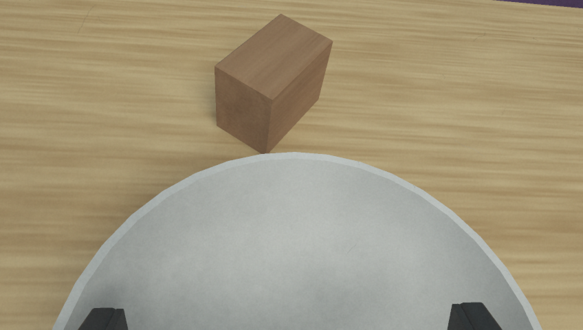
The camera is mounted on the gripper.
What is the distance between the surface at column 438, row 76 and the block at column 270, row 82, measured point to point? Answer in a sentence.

The distance of the surface at column 438, row 76 from the block at column 270, row 82 is about 13.9 centimetres.

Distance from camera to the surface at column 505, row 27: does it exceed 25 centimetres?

Yep

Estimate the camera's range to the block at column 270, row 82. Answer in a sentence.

The depth at the block at column 270, row 82 is 18.8 centimetres.

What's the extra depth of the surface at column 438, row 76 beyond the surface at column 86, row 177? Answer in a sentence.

Along the optical axis, the surface at column 438, row 76 is offset behind the surface at column 86, row 177 by 7.5 centimetres.

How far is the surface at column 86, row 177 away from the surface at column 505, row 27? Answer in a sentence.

Measured point to point, the surface at column 86, row 177 and the surface at column 505, row 27 are 30.8 centimetres apart.

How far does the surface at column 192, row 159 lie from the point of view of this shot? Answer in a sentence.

The z-distance from the camera to the surface at column 192, row 159 is 21.3 centimetres.

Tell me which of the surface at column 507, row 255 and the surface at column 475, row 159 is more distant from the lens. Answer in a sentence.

In terms of distance to the camera, between the surface at column 507, row 255 and the surface at column 475, row 159 the larger belongs to the surface at column 475, row 159.

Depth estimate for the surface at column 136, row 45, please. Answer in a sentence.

Along the camera's viewing axis, the surface at column 136, row 45 is 25.6 centimetres out.

